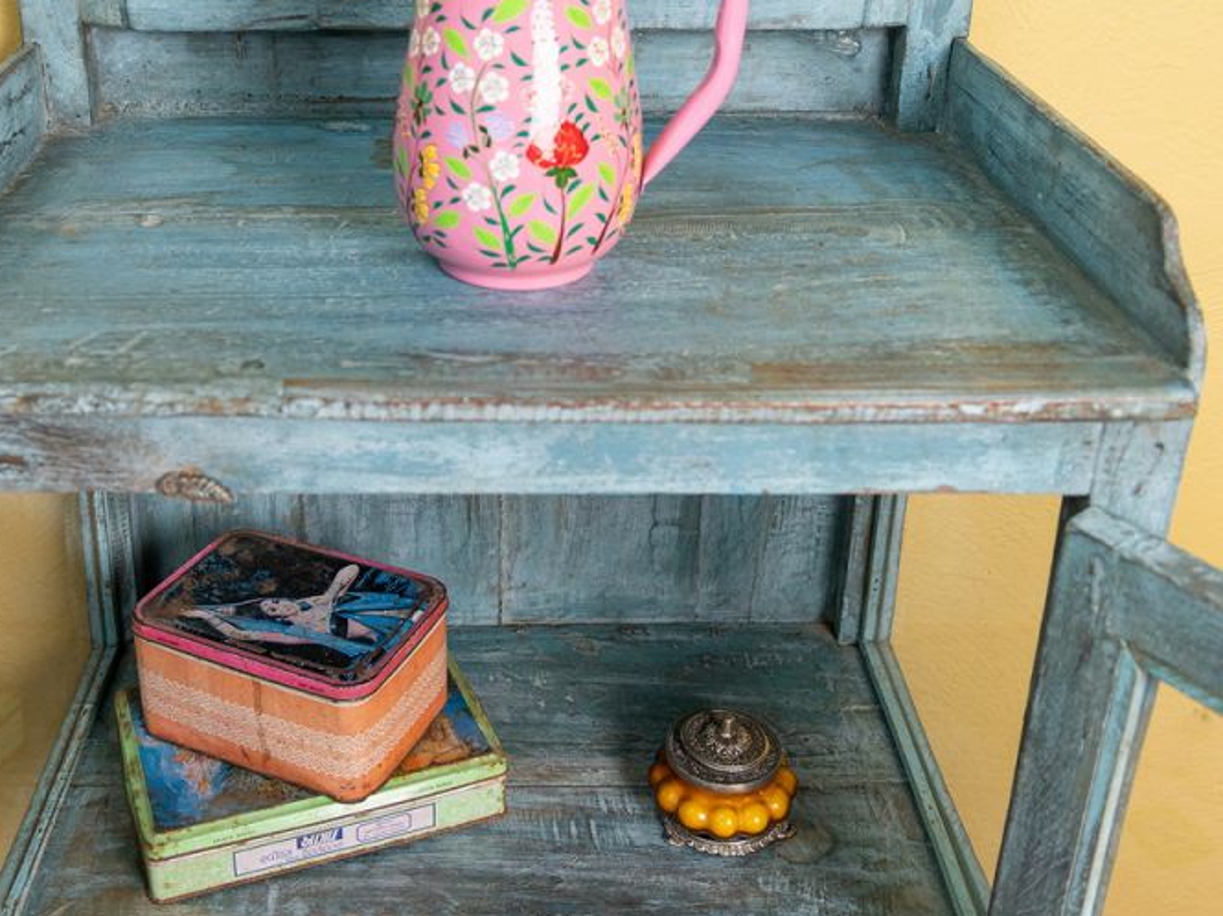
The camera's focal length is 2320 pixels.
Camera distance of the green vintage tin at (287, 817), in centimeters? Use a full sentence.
From the viewpoint of this photo, the green vintage tin at (287, 817) is 128 cm away.

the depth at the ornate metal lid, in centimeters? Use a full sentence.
The ornate metal lid lies at roughly 131 cm from the camera.

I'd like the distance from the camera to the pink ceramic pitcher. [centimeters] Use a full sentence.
Seen from the camera, the pink ceramic pitcher lies at a depth of 111 cm.

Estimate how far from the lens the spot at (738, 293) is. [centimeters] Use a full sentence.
Along the camera's viewing axis, the spot at (738, 293) is 115 cm out.

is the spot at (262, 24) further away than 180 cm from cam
No.

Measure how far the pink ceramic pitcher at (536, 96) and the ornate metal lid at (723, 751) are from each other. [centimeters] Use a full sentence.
The straight-line distance between the pink ceramic pitcher at (536, 96) and the ornate metal lid at (723, 751) is 42 cm.

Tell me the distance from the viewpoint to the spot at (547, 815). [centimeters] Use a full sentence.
Relative to the camera, the spot at (547, 815) sits at a depth of 132 cm.

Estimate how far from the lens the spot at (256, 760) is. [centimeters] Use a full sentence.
The estimated depth of the spot at (256, 760) from the camera is 131 cm.

